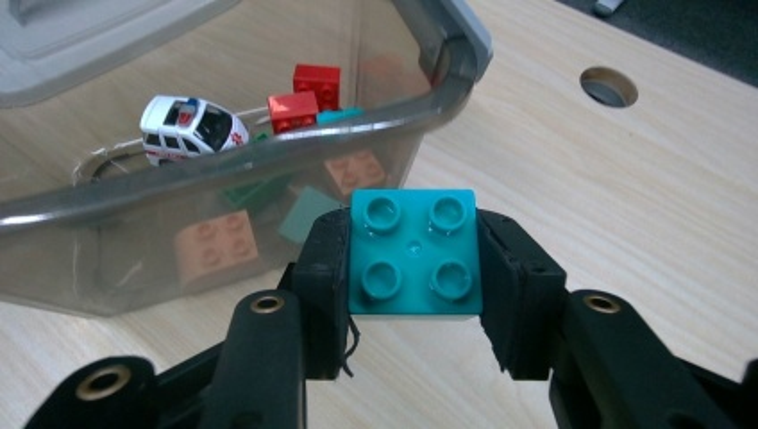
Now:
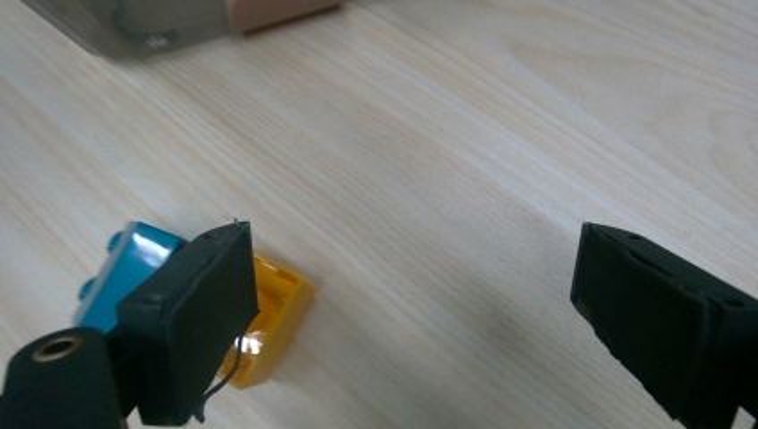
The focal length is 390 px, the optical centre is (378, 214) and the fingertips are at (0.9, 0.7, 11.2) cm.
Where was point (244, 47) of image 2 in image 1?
[190, 301]
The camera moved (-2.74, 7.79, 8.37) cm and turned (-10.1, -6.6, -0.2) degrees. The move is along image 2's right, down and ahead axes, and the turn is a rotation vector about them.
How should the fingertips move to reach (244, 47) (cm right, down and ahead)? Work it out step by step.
Match in image 1: (190, 301)
Lens distortion: small
Without the rotation = (190, 301) rotated by (10.1, 6.6, 0.2) degrees = (246, 228)
Shift in y = 228 - 47 = 181 px
Pixels from centre = 228 - 214 = 14 px
Depth = (focal length * move down - pixels from centre * move ahead) / shift = (390 * 7.79 - 14 * 8.37) / 181 = (3038.1 - 117.18) / 181 = 2920.92 / 181 = 16.1 cm
Right of the camera = (x - centre x) * depth / focal length = (244 - 378) * 16.1 / 390 = -5.5 cm
Down from the camera = (y - centre y) * depth / focal length = (47 - 214) * 16.1 / 390 = -6.9 cm
From the fingertips = (right, down, depth) - fingertips = (-5.5, -6.9, 16.1) - (0.9, 0.7, 11.2) = (-6.4, -7.6, 4.9) cm
Between the fingers? no
